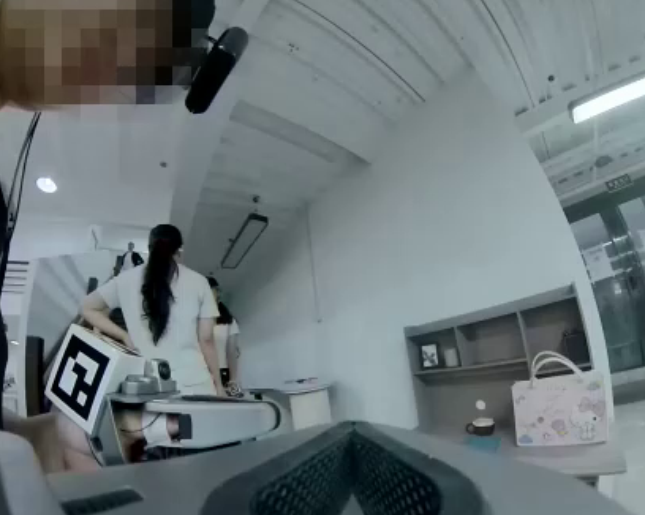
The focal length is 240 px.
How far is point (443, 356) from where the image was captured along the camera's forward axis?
109.8 cm

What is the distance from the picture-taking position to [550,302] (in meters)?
0.683

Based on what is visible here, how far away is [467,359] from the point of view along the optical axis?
95.2 cm

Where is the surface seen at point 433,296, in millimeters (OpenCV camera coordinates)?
(642, 209, 1267)

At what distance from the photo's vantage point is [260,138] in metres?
1.936

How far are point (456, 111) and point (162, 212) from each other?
2.679 metres

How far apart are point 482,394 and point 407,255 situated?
3.122 ft

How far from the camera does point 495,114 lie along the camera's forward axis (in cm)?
114.6

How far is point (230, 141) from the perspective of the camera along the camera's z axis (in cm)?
192.5

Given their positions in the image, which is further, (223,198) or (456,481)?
(223,198)

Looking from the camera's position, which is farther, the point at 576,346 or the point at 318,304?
the point at 318,304

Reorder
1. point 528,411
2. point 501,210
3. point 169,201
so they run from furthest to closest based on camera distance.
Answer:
point 169,201
point 501,210
point 528,411

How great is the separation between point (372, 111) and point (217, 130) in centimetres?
111.8

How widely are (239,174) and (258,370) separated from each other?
2.558 m

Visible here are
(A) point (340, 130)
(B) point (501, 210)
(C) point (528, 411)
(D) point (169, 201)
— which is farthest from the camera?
(D) point (169, 201)

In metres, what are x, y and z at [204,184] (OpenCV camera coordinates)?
(-1.137, -0.731, 2.276)

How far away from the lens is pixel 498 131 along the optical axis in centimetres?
111.6

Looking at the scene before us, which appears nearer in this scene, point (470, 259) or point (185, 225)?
point (470, 259)

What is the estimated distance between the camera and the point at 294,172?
2.321 metres

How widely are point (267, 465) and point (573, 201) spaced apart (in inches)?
174.47

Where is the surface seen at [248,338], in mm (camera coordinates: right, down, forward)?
(-1200, 1250, 3621)

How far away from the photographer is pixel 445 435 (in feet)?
2.772

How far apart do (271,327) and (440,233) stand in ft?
7.913
